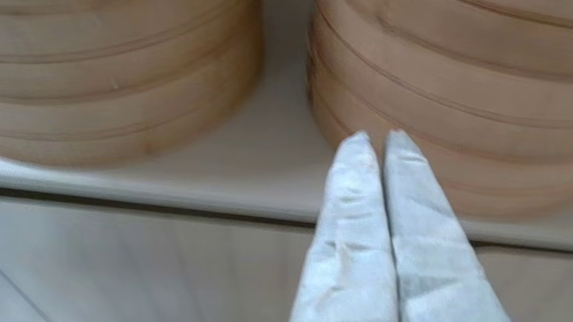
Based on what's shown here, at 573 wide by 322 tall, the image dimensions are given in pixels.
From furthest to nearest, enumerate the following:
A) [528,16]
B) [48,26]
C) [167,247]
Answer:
1. [167,247]
2. [48,26]
3. [528,16]

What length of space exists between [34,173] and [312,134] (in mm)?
203

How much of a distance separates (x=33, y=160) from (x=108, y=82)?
0.101 meters

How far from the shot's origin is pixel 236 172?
0.356m

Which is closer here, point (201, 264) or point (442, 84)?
point (442, 84)

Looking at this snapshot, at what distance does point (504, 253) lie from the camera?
31.7cm

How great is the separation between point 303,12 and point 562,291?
13.35 inches

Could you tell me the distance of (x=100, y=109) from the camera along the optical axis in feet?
1.065

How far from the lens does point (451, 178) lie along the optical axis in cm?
28.2

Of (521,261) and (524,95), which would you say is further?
(521,261)

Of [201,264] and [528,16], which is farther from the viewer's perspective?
[201,264]

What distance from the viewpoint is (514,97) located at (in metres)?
0.229

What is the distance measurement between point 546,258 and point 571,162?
0.289 feet

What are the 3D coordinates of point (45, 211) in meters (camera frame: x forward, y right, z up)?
(0.381, -0.179, -0.038)

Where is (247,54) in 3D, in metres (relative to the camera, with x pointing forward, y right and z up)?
(0.376, -0.029, 0.082)

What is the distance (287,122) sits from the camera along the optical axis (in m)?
0.385

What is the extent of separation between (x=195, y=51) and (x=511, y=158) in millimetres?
210

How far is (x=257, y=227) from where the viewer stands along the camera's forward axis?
350 mm

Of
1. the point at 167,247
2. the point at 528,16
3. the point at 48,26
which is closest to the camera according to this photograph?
the point at 528,16

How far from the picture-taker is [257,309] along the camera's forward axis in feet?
1.514

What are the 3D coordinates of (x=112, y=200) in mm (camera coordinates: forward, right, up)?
(367, -126, -29)

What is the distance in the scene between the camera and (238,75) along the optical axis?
1.235 ft

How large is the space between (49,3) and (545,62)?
250 mm
